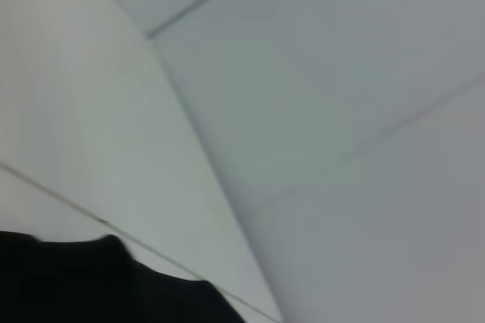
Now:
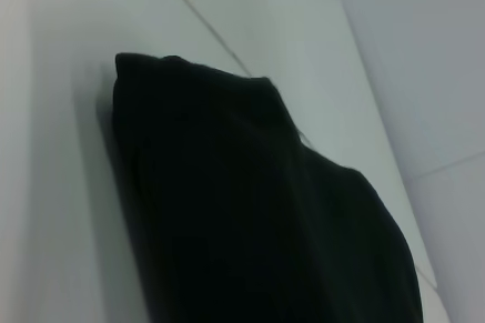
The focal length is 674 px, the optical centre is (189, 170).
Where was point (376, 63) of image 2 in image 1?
[197, 108]
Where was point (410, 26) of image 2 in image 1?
[222, 69]
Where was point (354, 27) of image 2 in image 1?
[172, 75]
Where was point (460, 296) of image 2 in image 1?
out of view
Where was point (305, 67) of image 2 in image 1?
[109, 143]
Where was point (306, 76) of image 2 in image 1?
[111, 152]
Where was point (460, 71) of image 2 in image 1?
[272, 108]
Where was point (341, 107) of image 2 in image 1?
[157, 169]
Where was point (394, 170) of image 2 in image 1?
[226, 212]
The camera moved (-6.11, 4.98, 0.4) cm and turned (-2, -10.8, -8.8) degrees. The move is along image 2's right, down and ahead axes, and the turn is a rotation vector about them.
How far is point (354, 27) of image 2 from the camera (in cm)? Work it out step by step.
In image 1: (172, 75)
Lens distortion: small
With the camera's turn undone = (172, 75) rotated by (2, 10.8, 8.8) degrees = (317, 58)
Disparity in x = 317 - 354 = -37 px
Pixels from centre = 317 - 189 = 128 px
Depth = (focal length * move right - pixels from centre * move ahead) / disparity = (674 * (-6.11) - 128 * 0.4) / (-37) = (-4118.14 - 51.2) / (-37) = -4169.34 / (-37) = 112.7 cm
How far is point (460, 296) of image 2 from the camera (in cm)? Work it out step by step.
In image 1: out of view, so can't triangulate
Depth: about 91.2 cm
